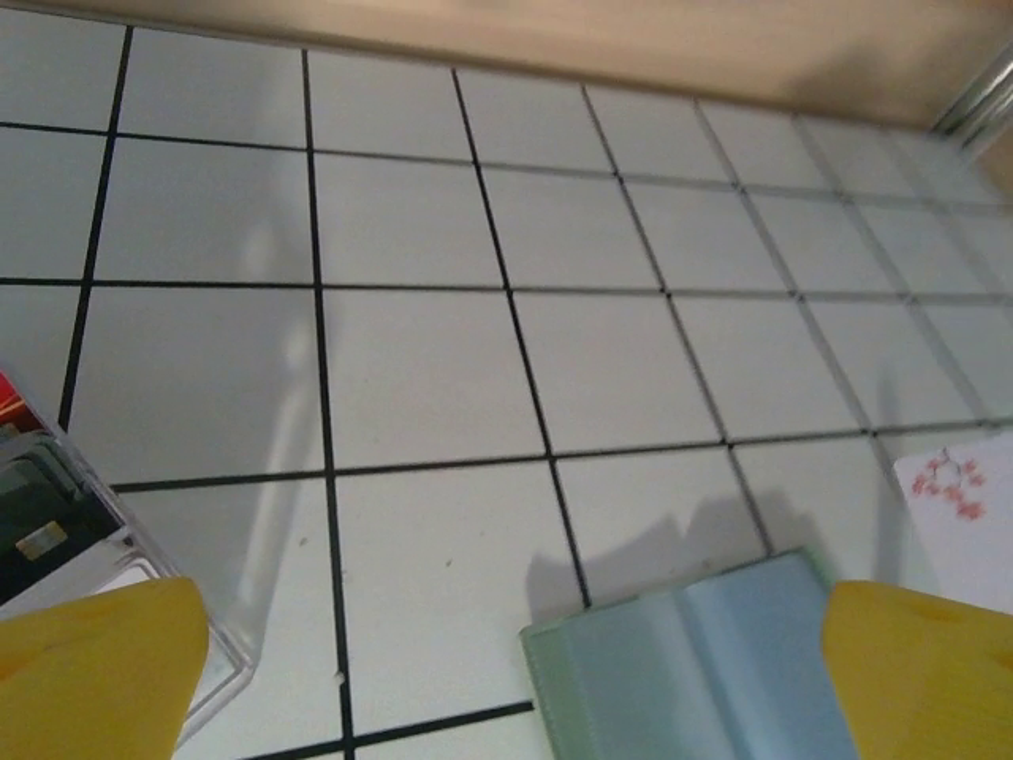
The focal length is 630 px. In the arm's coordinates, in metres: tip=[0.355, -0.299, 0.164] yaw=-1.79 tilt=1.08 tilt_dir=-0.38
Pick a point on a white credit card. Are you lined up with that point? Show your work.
White credit card: at (958, 486)
Going straight down, the gripper lands at: (383, 721)
Gap right in the picture ≈ 0.161 m
Gap up in the picture ≈ 0.060 m
Picture right, in the arm's axes = (cos(yaw), sin(yaw)) = (cos(-1.79), sin(-1.79)) = (-0.217, -0.976)
Picture up, in the arm's axes = (-sin(yaw), cos(yaw)) = (0.976, -0.217)
Move = gap right · picture right + gap up · picture up = 0.161 · (-0.217, -0.976) + 0.060 · (0.976, -0.217) = (0.024, -0.170) m
Goal = tip + move = (0.355, -0.299) + (0.024, -0.170) = (0.379, -0.469) m
Distance to move = √(0.024² + (-0.170)²) = 0.172 m
Lined up (within 0.02 m)? 0.172 ≥ 0.02, so no
